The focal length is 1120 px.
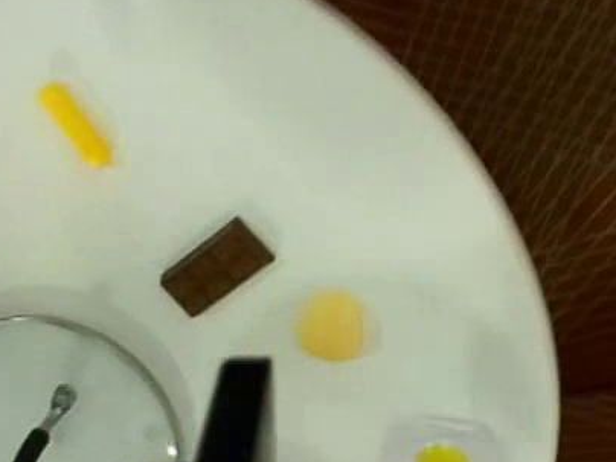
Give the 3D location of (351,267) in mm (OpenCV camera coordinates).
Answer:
(25, 21, 635)

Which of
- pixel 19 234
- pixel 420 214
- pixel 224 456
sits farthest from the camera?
pixel 19 234

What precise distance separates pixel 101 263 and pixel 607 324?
0.461m

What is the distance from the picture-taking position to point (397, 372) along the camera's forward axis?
65.7 cm

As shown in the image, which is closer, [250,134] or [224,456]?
[224,456]

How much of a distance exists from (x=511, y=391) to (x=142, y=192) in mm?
242

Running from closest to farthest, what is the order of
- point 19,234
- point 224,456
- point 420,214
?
point 224,456
point 420,214
point 19,234

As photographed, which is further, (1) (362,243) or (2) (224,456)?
(1) (362,243)

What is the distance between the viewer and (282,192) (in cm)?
62.5

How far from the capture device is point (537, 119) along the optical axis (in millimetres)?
886

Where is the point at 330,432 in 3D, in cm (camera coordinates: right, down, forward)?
(1.4, 12.4, 68.5)

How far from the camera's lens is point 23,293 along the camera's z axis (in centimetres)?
69.5

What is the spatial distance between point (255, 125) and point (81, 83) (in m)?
0.099

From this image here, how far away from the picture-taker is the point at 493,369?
64.3cm

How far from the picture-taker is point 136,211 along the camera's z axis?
651 millimetres

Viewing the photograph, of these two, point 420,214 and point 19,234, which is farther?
point 19,234

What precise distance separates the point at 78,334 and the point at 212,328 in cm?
8.8

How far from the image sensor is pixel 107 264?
0.671 m

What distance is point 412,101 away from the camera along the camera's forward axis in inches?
23.12

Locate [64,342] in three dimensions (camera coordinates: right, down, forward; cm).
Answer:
(-15.1, 7.0, 70.2)

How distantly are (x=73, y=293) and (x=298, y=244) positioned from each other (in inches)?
5.83

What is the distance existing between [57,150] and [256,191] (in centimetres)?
11.8

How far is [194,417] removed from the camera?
27.78 inches
